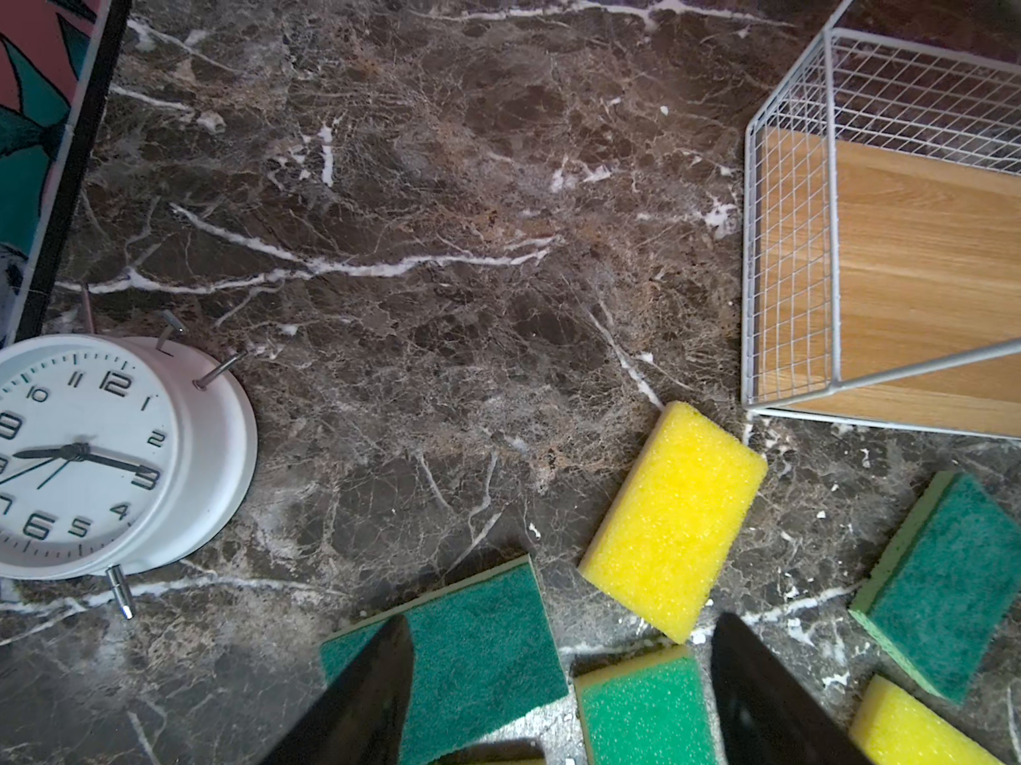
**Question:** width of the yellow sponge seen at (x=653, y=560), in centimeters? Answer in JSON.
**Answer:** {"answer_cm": 7.3}

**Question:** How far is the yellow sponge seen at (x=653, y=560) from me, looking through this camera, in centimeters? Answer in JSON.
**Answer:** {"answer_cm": 25.8}

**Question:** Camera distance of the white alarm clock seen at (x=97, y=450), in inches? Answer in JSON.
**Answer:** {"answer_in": 8.2}

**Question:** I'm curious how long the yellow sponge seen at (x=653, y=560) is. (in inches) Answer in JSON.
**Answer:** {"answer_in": 4.4}

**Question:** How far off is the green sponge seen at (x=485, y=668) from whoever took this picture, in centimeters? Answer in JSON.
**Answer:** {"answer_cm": 23.8}

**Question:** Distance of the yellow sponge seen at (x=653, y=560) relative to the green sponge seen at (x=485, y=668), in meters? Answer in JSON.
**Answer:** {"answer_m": 0.106}

